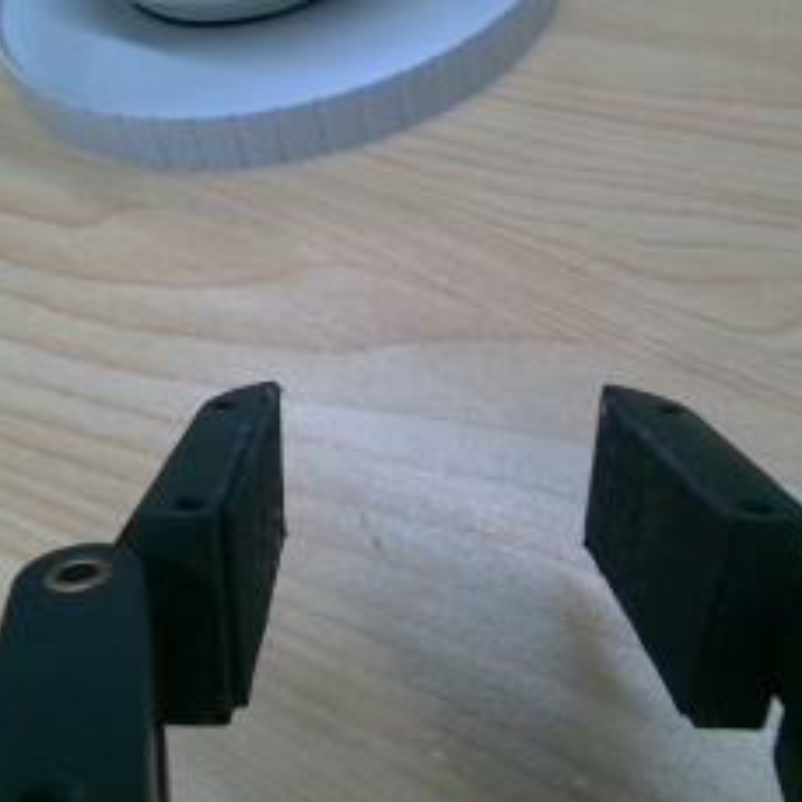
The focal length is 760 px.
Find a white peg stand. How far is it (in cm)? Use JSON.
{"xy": [267, 92], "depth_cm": 18.0}
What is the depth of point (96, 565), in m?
0.07
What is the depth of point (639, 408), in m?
0.09
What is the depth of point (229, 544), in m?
0.07
